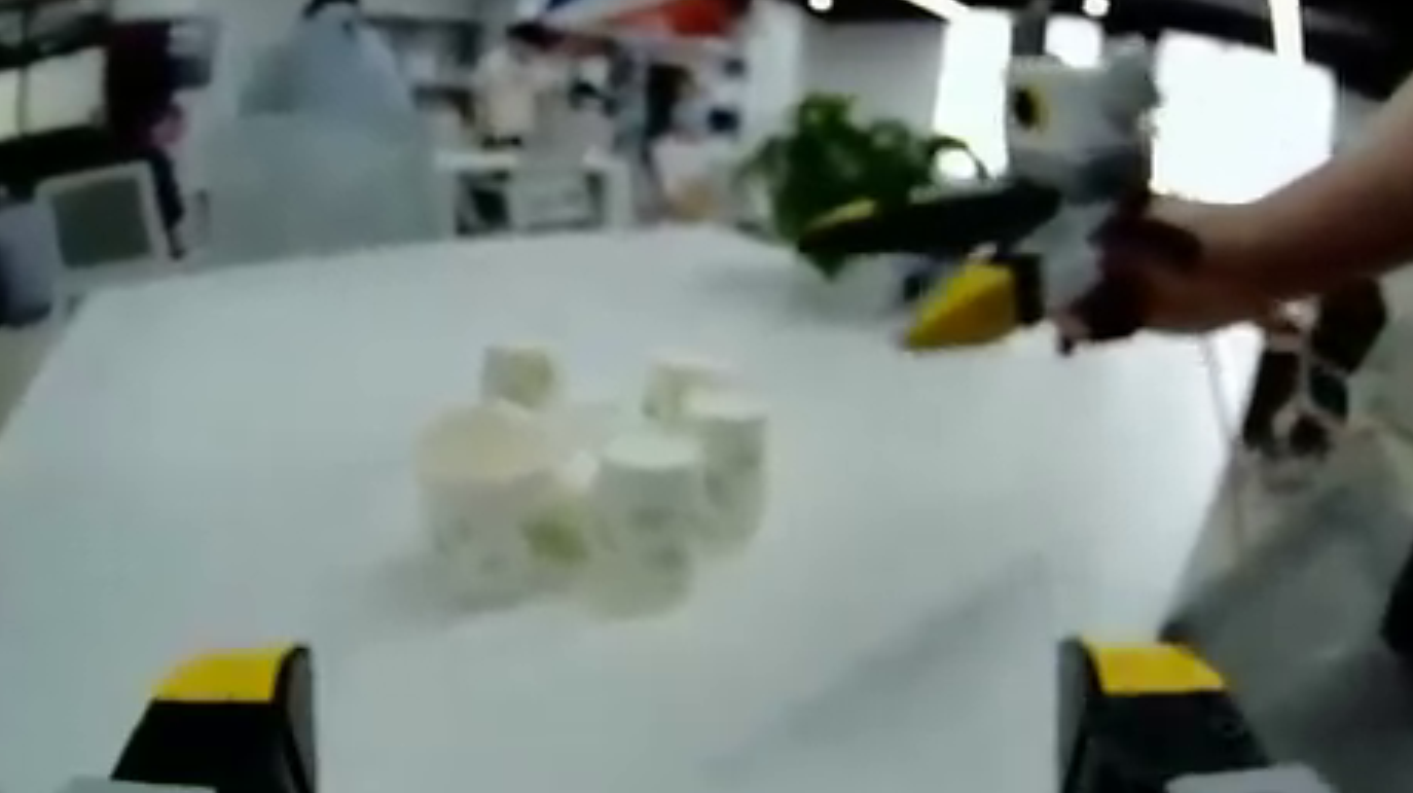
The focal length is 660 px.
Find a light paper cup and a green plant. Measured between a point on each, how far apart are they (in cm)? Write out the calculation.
Light paper cup: at (640, 504), depth ≈ 31.4 cm
Green plant: at (831, 165), depth ≈ 79.3 cm
Offset across the image ≈ 39.4 cm
Depth offset = 79.3 − 31.4 = 47.9 cm
Distance = √(offset across the image² + depth offset²) = √(39.4² + 47.9²) = 62.0 cm
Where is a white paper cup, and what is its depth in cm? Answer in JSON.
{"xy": [522, 374], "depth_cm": 44.1}
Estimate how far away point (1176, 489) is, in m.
0.478
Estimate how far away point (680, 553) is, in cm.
33.0
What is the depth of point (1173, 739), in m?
0.063
